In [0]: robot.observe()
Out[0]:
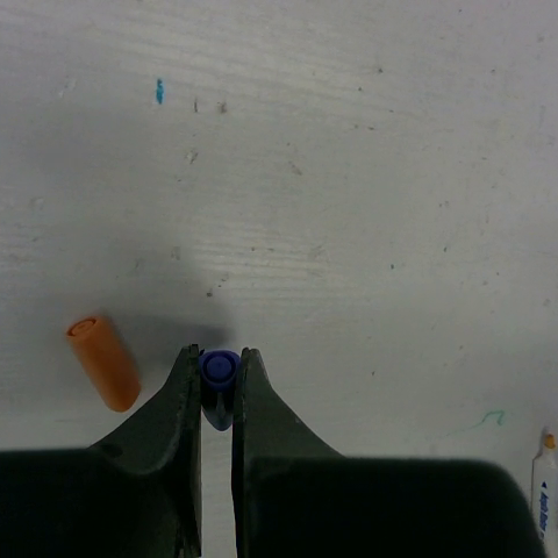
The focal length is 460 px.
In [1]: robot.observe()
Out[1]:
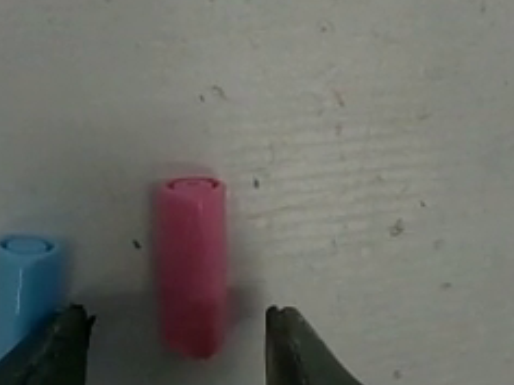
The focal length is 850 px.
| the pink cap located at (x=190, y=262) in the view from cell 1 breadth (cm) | 1.3 |
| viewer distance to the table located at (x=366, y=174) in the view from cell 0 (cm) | 15.4 |
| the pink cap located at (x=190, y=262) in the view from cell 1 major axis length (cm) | 3.3 |
